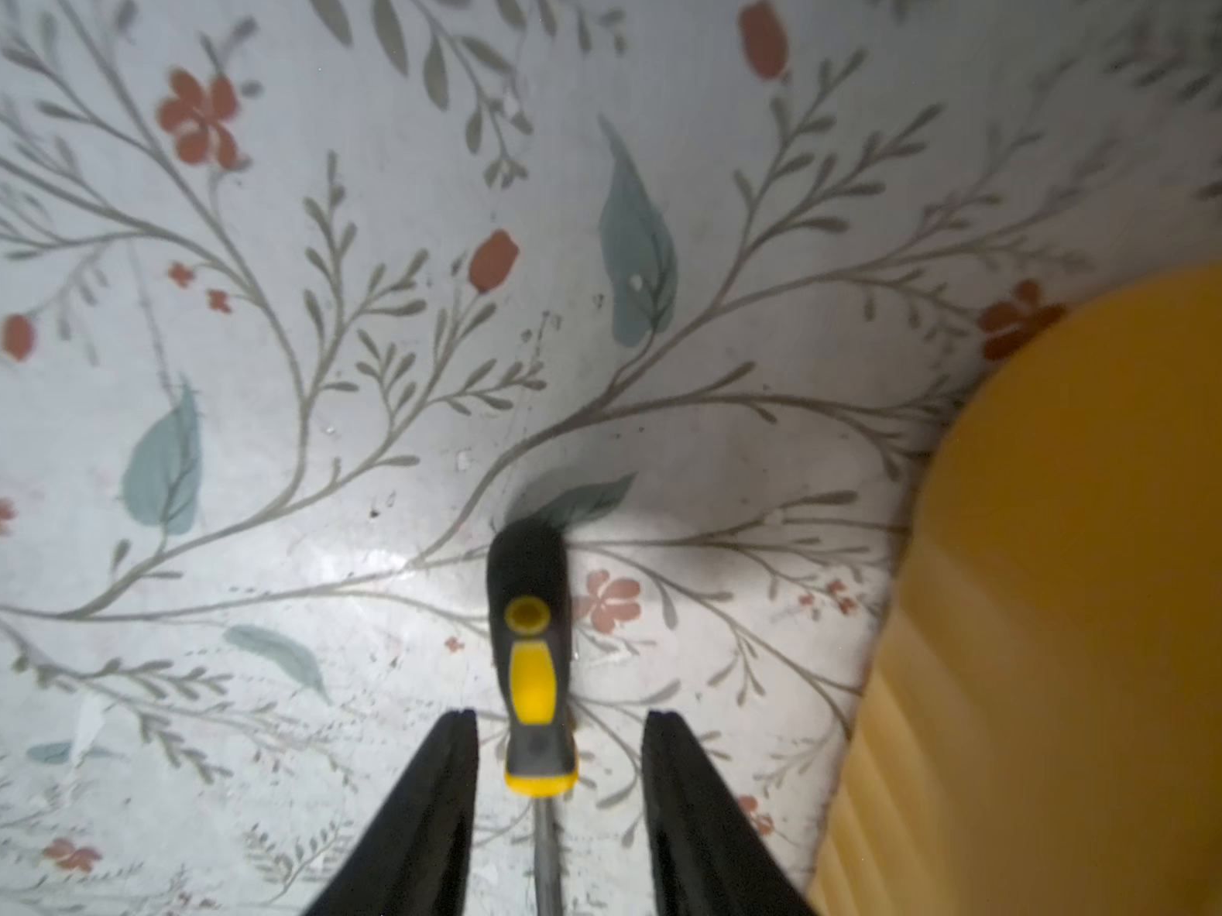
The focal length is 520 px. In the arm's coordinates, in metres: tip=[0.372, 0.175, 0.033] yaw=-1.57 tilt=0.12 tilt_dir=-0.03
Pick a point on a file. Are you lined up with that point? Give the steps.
File: at (530, 678)
Spot straight below the gripper: (569, 697)
Offset right in the picture ≈ -0.008 m
Offset up in the picture ≈ 0.005 m
Picture right, in the arm's axes = (cos(yaw), sin(yaw)) = (cos(-1.57), sin(-1.57)) = (0.001, -1.000)
Picture up, in the arm's axes = (-sin(yaw), cos(yaw)) = (1.000, 0.001)
Move = offset right × picture right + offset up × picture up = -0.008 × (0.001, -1.000) + 0.005 × (1.000, 0.001) = (0.005, 0.008) m
New position = tip + move = (0.372, 0.175) + (0.005, 0.008) = (0.377, 0.183) m
Length of the move = √(0.005² + 0.008²) = 0.009 m
Lined up (within 0.02 m)? 0.009 < 0.02, so yes
